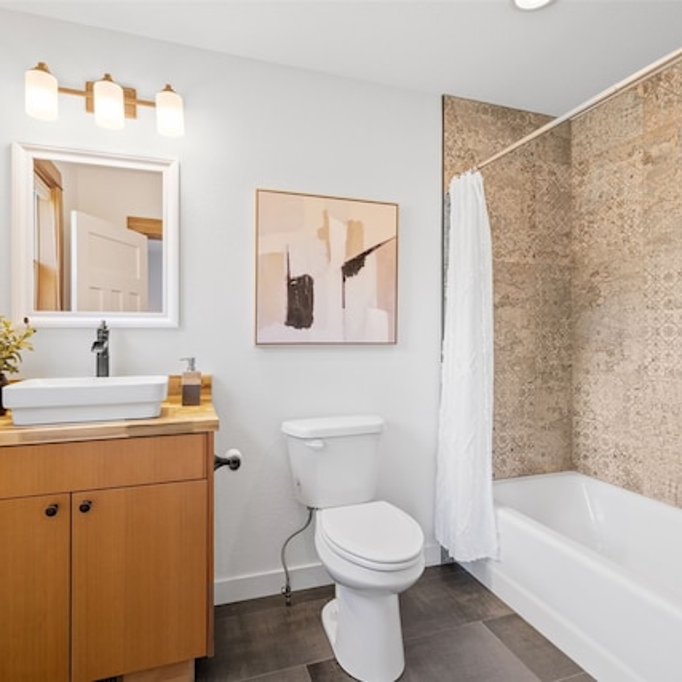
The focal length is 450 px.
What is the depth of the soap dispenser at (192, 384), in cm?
179.5
